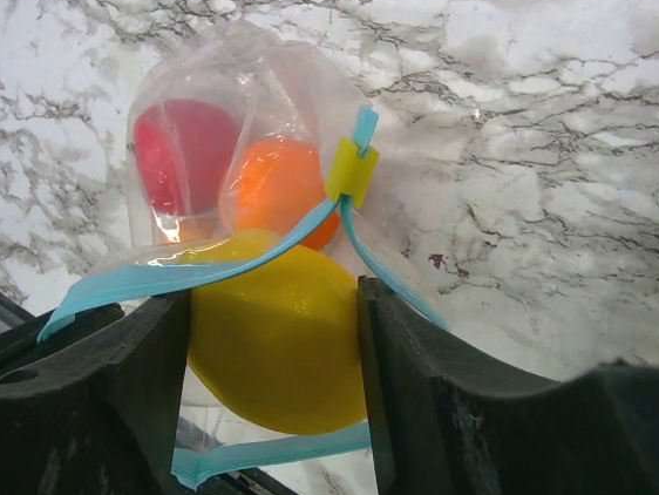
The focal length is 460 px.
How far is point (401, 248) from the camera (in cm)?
28.8
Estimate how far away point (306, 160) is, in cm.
26.7
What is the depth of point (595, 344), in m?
0.242
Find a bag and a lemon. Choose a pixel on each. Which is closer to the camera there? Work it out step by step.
Bag: pixel (249, 129), depth ≈ 30.7 cm
Lemon: pixel (272, 350), depth ≈ 13.5 cm
Depths: 13.5 < 30.7
Closer to the camera: lemon
